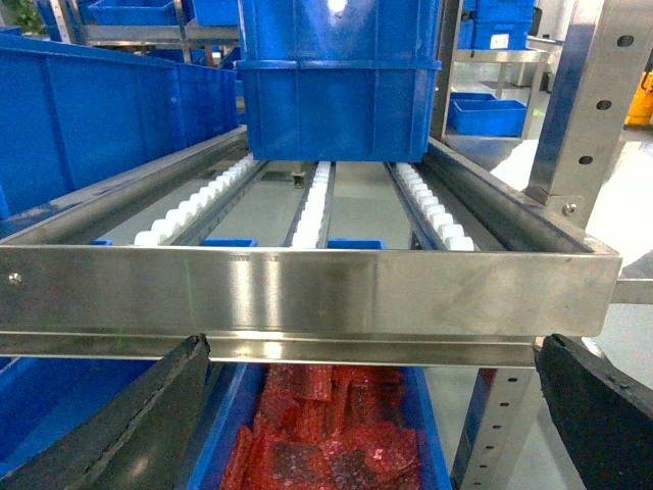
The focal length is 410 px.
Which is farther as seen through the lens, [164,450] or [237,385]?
[237,385]

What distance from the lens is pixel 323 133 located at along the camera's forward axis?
0.726 metres

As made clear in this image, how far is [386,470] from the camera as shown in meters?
0.641

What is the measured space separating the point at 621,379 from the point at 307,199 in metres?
0.442

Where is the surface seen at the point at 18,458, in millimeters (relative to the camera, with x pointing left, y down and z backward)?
(579, 378, -760)

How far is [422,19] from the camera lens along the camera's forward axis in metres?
0.645

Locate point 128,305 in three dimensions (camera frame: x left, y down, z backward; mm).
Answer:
(151, 38, -303)

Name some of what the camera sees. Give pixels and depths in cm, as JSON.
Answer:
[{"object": "steel post", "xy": [587, 101], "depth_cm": 34.2}]

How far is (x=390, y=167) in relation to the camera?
29.61 inches

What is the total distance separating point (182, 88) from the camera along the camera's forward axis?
75.8cm

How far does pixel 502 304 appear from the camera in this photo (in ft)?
0.956

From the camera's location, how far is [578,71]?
340 mm

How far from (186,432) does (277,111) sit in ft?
2.279

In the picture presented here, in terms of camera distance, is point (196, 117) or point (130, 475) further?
point (196, 117)

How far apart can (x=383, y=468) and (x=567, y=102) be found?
56.6 cm

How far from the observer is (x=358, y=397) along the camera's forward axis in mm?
824

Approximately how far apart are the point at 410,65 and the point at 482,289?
19.81 inches
